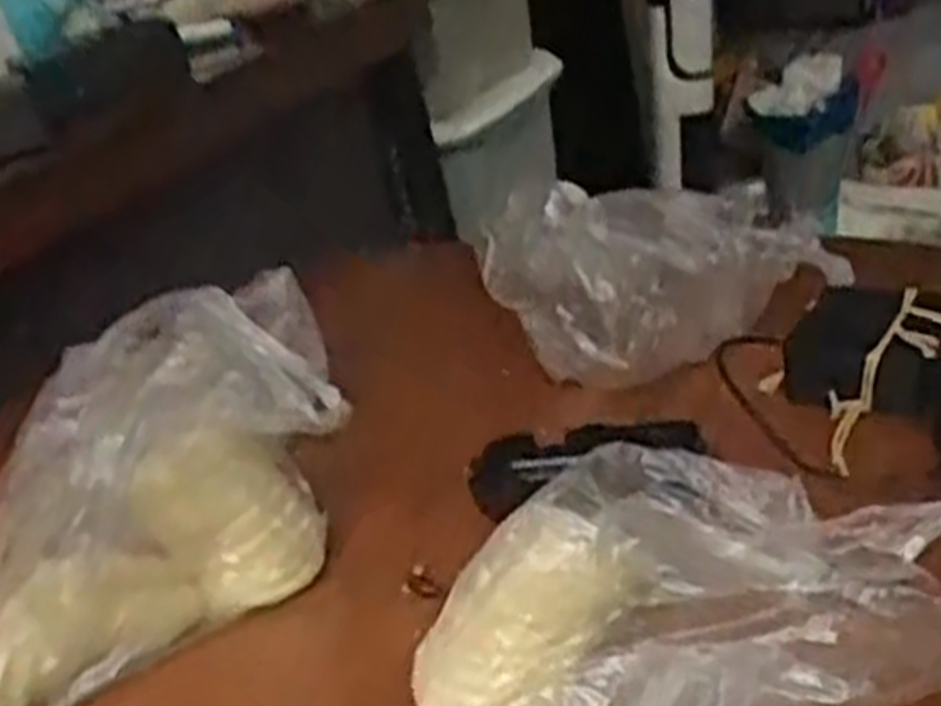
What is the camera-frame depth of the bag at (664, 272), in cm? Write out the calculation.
Edges: (478, 261), (853, 282)
True size across the line of sight ≈ 19.7 cm
Size in the image = √((853 - 478)² + (282 - 261)²) = 376 px
Focal length ≈ 1320 px
Depth = focal length × true size / size in the image = 1320 × 19.7 / 376 = 69.2 cm
